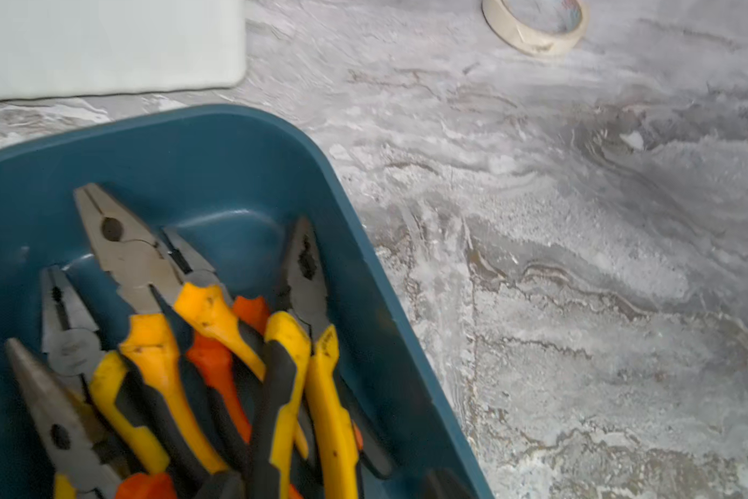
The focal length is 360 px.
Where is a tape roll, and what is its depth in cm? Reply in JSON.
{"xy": [540, 42], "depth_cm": 30.7}
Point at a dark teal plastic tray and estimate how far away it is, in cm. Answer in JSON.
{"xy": [219, 170], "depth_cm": 18.9}
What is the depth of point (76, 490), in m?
0.14
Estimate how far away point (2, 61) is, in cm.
19.7
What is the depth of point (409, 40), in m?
0.30
